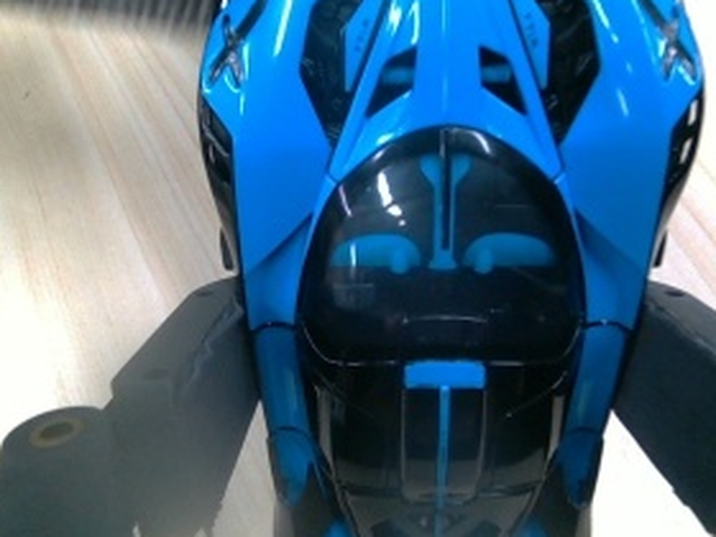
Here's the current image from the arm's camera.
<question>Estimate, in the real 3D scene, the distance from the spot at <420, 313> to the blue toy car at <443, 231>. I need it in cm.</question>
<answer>1.1 centimeters</answer>
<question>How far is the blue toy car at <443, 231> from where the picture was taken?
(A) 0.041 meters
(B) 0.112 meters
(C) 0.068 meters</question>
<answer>C</answer>
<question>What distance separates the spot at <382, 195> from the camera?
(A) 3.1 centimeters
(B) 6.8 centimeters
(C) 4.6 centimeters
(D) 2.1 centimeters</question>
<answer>B</answer>
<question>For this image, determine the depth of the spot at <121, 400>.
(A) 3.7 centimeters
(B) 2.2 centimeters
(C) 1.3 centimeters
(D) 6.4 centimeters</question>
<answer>D</answer>
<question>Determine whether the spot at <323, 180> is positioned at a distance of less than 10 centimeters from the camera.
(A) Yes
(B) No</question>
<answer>A</answer>
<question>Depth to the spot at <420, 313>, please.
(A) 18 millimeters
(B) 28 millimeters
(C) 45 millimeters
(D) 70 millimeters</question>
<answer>D</answer>
